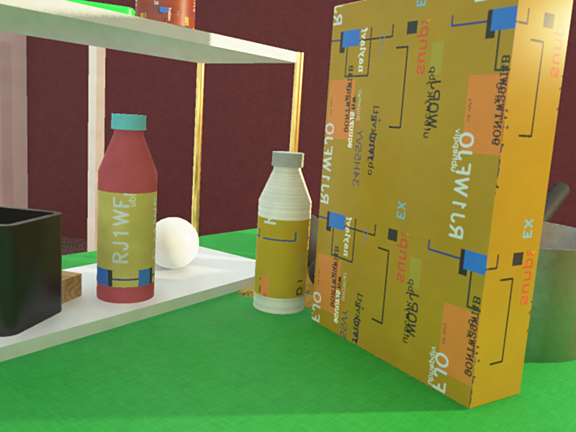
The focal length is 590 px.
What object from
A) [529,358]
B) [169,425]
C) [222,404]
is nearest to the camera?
[169,425]

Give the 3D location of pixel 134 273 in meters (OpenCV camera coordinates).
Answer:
(-0.137, 0.052, 0.523)

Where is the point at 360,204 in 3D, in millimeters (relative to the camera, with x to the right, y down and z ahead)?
(59, -10, 479)

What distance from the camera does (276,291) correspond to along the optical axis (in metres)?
0.55

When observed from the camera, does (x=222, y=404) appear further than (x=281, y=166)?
No

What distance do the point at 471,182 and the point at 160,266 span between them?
376mm

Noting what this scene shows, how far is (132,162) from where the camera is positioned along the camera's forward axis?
50.9 cm

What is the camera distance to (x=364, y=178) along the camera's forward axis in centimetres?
47.3

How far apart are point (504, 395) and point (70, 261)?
0.51 m

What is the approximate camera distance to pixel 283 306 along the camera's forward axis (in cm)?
55.6

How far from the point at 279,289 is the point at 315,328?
5.3 centimetres

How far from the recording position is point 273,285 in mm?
553

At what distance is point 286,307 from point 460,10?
11.91 inches

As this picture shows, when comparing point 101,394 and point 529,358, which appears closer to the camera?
point 101,394

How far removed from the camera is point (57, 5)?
1.350 ft

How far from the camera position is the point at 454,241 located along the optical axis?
395mm

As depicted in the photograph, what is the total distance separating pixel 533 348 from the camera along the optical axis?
476mm
